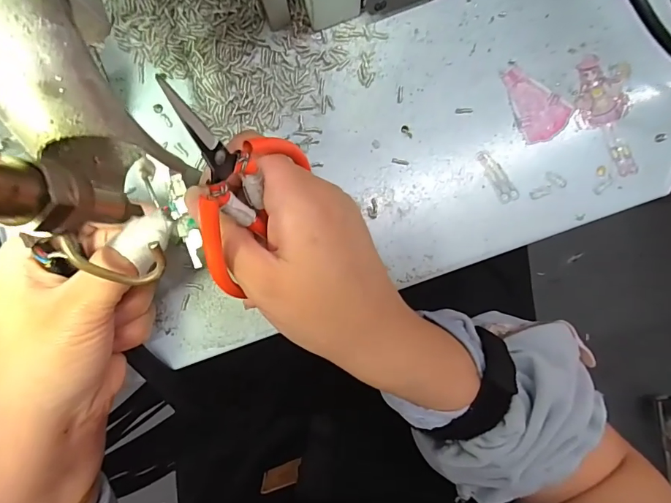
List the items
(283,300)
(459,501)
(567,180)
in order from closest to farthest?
(283,300) < (567,180) < (459,501)

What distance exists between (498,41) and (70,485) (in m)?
0.319

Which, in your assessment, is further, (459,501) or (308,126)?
(459,501)

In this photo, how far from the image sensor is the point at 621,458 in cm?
25.4

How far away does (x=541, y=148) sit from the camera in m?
0.234

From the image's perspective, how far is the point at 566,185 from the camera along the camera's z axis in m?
0.234

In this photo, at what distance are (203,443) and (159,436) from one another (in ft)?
0.131

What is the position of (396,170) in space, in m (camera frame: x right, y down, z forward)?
(0.034, -0.045, 0.236)

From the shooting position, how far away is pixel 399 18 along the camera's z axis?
23.5cm

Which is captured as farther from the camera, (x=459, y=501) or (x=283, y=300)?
(x=459, y=501)

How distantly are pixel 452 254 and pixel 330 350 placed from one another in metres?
0.096

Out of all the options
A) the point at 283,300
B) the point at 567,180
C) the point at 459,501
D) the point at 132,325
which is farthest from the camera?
the point at 459,501

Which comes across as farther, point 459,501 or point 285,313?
point 459,501

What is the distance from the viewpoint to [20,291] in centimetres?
17.8

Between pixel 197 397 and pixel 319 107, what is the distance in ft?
1.003

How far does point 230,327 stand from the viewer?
24.1 cm

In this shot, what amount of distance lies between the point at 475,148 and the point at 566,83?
0.198ft

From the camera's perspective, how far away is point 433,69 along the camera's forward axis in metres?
0.235

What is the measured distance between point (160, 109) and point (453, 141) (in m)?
0.165

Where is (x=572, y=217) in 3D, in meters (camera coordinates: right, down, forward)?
(0.131, -0.019, 0.234)

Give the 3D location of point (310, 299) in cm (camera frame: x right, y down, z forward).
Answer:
(-1.0, 2.0, 17.6)

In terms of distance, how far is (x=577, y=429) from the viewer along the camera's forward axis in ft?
0.722

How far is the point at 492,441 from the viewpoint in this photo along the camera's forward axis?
0.728ft
